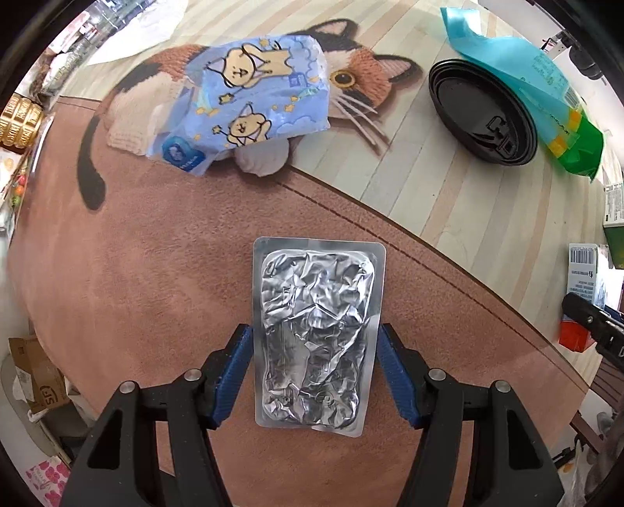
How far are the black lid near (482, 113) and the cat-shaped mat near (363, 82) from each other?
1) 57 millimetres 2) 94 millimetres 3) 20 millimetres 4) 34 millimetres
2

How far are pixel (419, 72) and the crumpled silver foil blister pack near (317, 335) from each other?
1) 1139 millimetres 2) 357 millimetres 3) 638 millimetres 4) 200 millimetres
4

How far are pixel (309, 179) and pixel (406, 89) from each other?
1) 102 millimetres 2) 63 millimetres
1

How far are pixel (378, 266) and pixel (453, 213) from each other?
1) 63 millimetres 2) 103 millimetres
1

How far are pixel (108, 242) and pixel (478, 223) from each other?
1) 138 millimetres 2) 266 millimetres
2

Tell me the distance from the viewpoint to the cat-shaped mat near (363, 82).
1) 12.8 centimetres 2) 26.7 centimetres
1

